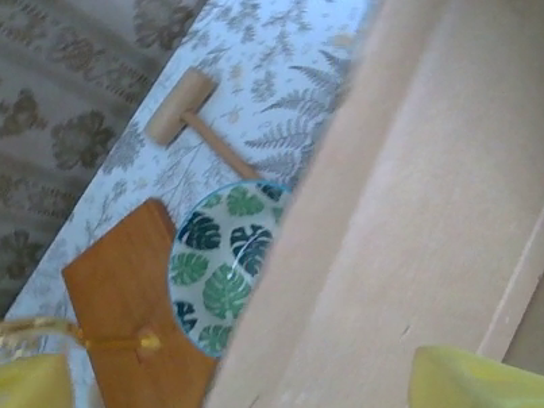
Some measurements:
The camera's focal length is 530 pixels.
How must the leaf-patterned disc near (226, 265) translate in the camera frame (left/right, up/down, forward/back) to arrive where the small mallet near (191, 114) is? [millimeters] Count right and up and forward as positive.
-31, 123, 51
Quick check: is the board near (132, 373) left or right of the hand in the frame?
left
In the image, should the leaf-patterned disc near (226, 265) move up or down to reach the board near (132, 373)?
down
